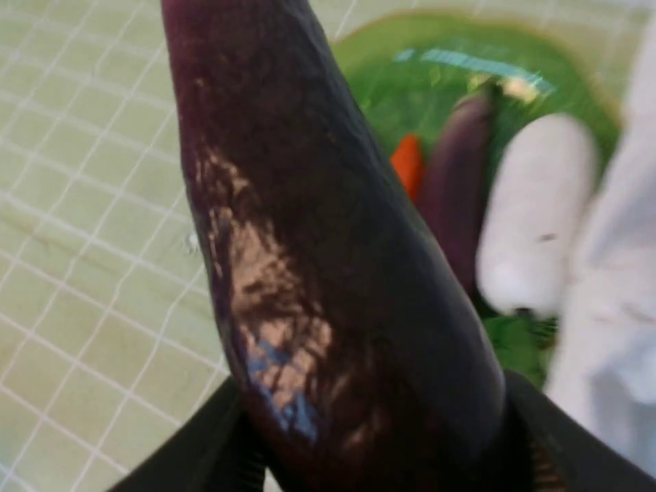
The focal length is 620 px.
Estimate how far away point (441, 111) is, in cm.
43.3
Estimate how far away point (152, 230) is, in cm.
44.4
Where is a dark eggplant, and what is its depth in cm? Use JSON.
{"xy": [365, 370], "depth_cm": 7.9}
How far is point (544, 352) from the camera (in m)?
0.328
